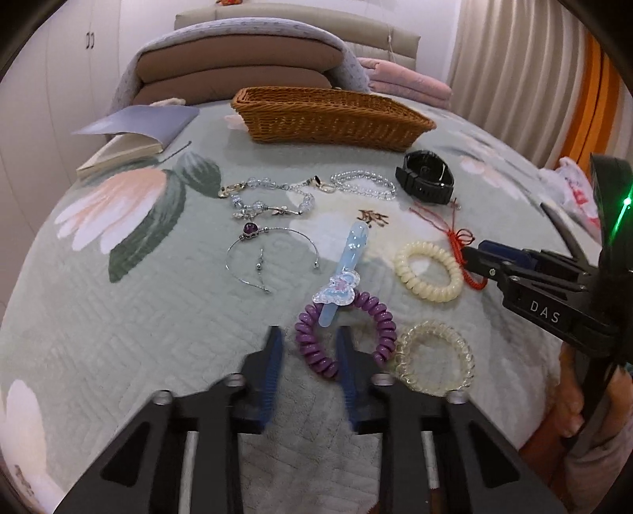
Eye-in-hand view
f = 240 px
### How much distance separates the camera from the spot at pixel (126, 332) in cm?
11

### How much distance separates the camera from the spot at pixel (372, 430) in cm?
6

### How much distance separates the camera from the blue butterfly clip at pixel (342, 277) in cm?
14

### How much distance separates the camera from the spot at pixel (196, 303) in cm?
13

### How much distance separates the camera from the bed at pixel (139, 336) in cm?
11

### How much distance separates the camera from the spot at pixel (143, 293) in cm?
13

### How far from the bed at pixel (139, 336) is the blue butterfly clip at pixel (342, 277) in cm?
12

